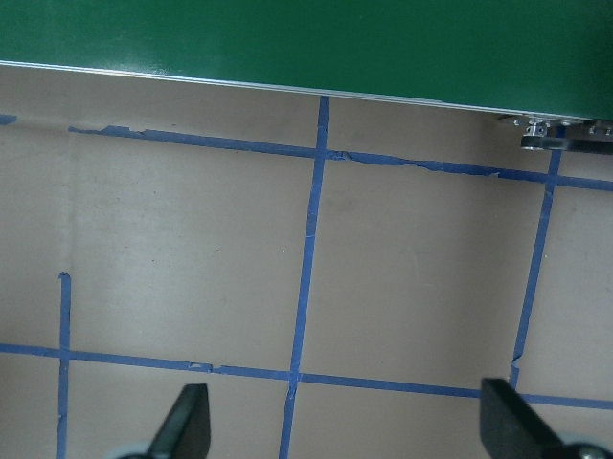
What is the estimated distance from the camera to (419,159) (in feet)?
1.474

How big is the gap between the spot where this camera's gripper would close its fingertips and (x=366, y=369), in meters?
0.339

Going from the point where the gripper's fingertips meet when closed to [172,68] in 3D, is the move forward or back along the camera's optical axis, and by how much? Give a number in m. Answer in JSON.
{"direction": "forward", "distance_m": 0.204}

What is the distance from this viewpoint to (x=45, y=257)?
459mm

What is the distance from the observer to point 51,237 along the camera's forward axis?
45.6 cm

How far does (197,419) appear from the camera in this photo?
131mm

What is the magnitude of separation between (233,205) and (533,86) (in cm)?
29.2

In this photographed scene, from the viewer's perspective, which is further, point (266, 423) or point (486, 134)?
point (266, 423)

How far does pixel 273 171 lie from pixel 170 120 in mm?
112

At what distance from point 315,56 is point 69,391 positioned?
1.413 feet

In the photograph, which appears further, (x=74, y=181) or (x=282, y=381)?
(x=282, y=381)

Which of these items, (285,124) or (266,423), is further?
(266,423)

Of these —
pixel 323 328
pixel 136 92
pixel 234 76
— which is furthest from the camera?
pixel 323 328

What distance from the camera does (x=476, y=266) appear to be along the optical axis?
1.531ft

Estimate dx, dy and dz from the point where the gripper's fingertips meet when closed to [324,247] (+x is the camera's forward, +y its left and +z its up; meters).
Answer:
(0.301, -0.005, 0.039)

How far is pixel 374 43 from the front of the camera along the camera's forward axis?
365mm

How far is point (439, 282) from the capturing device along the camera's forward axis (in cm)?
46.9

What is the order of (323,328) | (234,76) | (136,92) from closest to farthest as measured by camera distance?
(234,76) → (136,92) → (323,328)

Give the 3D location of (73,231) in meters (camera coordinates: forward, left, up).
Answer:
(0.455, 0.241, -0.002)

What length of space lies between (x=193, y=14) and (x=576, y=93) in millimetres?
322

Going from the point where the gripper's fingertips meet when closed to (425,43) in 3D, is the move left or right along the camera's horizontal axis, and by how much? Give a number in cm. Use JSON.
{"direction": "right", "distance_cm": 8.4}

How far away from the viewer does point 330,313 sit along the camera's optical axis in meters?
0.472

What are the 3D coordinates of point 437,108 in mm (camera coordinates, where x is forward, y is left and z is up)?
(442, -128, 120)

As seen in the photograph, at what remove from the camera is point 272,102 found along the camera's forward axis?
0.439 meters

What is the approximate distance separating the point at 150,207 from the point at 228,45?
0.598 ft

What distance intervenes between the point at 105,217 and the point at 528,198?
432mm

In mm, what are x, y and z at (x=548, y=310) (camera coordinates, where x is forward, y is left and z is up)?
(475, -256, -86)
